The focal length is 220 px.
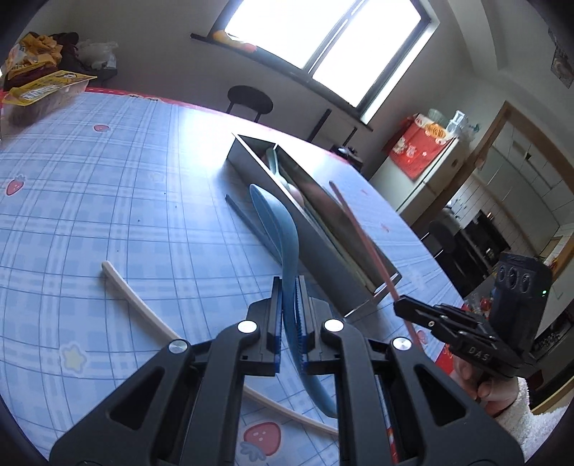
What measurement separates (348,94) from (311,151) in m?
1.358

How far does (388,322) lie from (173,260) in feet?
0.778

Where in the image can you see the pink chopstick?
(369,246)

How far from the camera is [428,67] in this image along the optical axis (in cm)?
129.9

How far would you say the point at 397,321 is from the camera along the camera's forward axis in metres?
0.237

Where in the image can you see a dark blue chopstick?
[250, 222]

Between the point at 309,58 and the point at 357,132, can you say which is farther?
the point at 357,132

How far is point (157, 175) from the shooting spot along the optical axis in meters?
0.203

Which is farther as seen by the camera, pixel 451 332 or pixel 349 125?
pixel 349 125

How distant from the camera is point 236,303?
154mm

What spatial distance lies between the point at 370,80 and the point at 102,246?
2039mm

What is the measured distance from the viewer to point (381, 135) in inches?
70.16

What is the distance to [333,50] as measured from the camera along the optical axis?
3.791ft

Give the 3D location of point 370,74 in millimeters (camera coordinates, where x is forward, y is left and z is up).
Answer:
(1409, -692, 1304)

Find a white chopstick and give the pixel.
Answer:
[140,305]

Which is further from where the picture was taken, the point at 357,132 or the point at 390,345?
the point at 357,132

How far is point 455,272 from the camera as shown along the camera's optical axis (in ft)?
9.119

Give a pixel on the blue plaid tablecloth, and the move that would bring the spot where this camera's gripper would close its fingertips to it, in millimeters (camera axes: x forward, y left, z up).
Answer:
[107,186], offset (23, 168, 75)

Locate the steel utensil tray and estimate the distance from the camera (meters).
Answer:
(323, 258), 0.208 meters

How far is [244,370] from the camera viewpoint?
0.065 metres

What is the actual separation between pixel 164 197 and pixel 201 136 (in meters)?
0.188

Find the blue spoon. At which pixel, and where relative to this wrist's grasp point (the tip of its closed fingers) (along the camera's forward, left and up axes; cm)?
(283, 229), offset (-1.4, 0.2, 3.5)

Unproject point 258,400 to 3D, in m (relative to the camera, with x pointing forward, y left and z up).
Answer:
(0.105, 0.018, -0.104)
